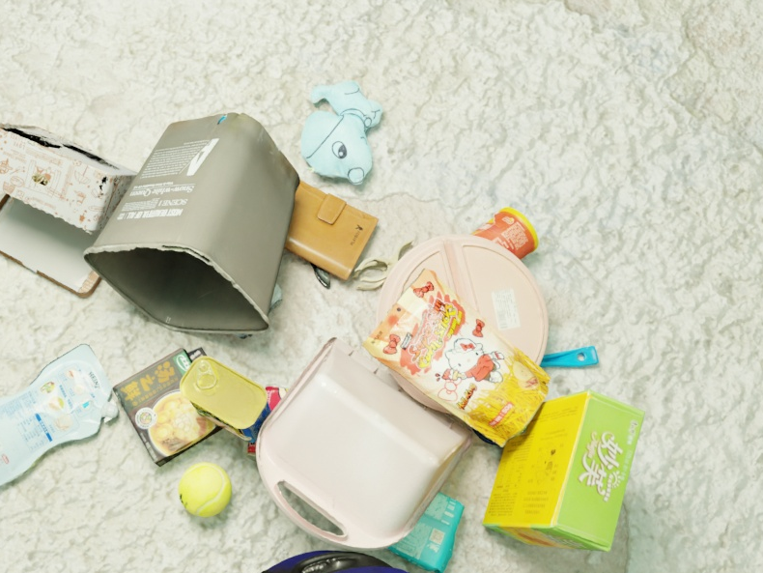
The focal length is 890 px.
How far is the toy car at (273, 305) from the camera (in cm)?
117.1
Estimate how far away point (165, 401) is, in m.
1.099
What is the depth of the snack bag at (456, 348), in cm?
106.6
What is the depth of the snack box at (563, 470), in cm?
101.2
